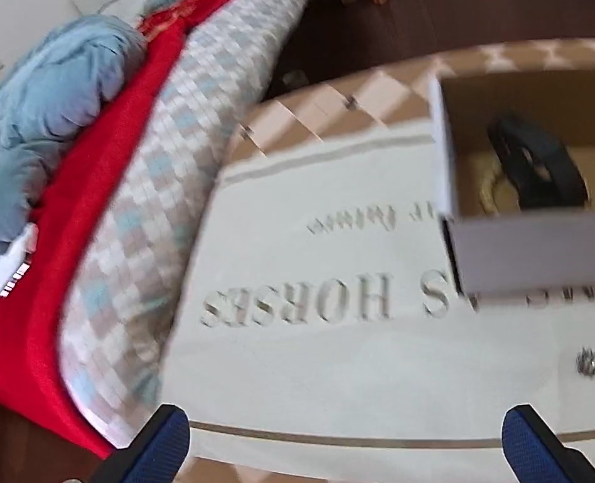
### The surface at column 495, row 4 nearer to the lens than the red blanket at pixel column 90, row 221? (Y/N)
N

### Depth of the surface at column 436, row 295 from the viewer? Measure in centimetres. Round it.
Somewhere near 21 centimetres.

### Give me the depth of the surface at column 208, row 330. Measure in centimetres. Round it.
I'd estimate 27 centimetres.

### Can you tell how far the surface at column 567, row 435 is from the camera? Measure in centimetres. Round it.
Estimated at 13 centimetres.

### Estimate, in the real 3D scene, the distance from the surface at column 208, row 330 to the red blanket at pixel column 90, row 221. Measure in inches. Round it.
Estimated: 9 inches.

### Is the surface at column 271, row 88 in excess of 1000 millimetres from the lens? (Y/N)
Y

